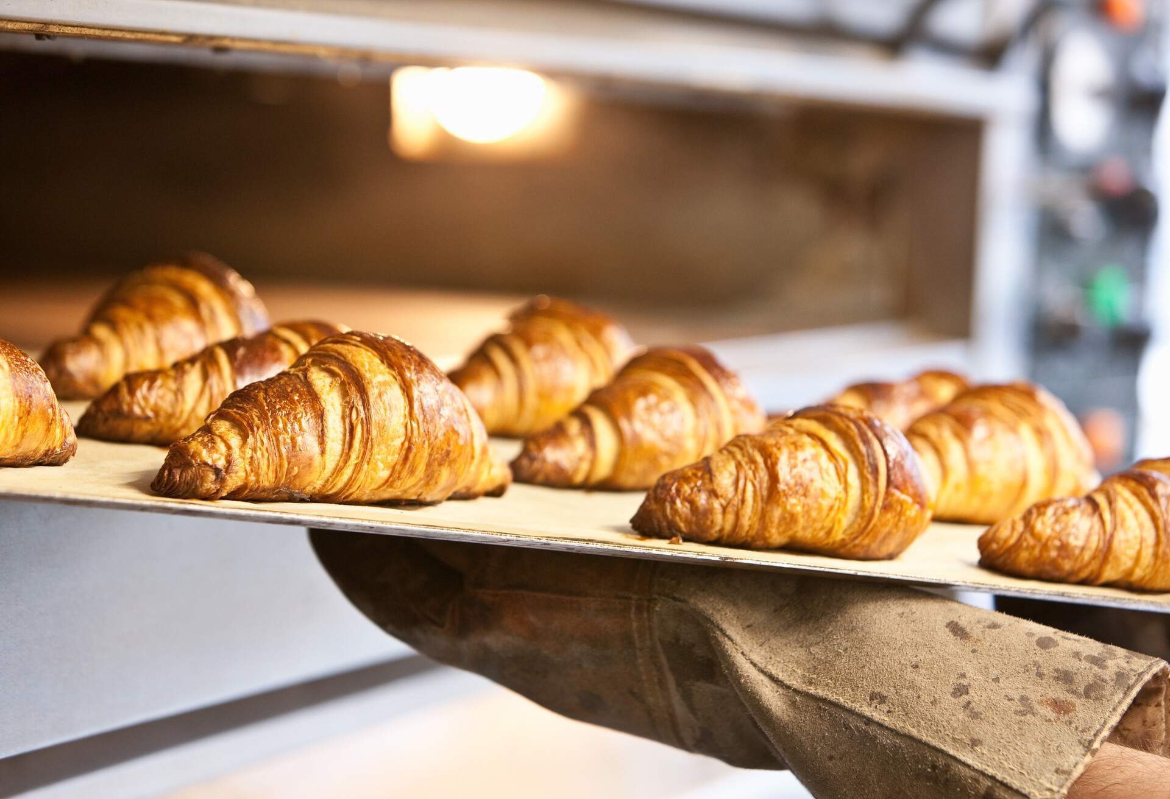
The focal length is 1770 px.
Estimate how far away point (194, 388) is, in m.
0.716
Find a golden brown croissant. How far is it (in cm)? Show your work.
Position in the image: (340, 433)
Edges: (172, 447), (481, 422)
Size in the image = √((481 − 172)² + (447 − 422)²) = 310 px
Physical size ≈ 11.5 cm
Depth = focal length × physical size ÷ size in the image = 1770 × 11.5 ÷ 310 = 65.7 cm
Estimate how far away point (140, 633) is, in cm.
80.8
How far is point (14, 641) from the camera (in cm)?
75.5
